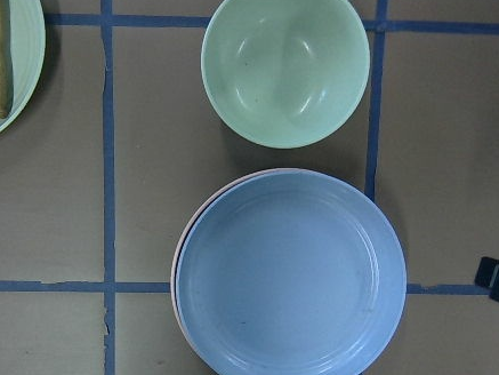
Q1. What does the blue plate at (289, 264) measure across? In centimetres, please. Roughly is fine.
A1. 20 centimetres

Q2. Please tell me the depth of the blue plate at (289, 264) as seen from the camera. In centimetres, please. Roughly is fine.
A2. 49 centimetres

